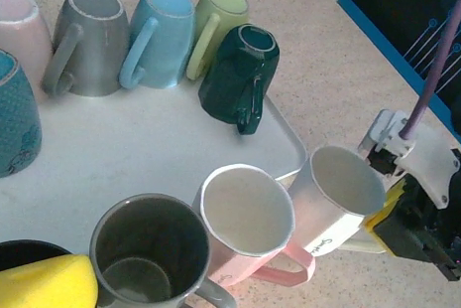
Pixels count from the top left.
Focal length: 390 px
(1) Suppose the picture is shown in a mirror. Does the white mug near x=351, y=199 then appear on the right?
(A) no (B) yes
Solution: A
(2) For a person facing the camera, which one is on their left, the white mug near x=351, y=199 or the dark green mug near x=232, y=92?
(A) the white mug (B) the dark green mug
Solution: A
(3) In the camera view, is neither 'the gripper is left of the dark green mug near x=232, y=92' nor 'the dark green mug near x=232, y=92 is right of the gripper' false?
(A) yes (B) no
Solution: B
